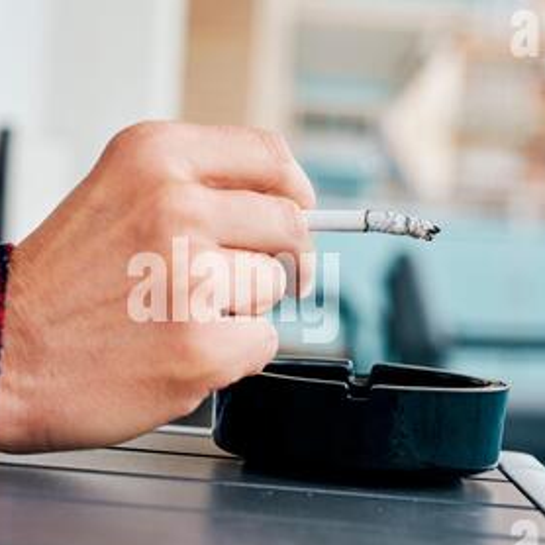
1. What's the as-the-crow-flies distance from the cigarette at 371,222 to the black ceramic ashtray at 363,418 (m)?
My estimate is 0.069 m.
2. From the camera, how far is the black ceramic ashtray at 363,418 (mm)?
Roughly 542 mm.
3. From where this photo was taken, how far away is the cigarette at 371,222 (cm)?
Roughly 54.8 cm.
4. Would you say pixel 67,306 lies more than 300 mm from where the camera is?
yes
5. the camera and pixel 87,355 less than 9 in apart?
no
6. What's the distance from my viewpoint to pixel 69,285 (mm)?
Approximately 535 mm.
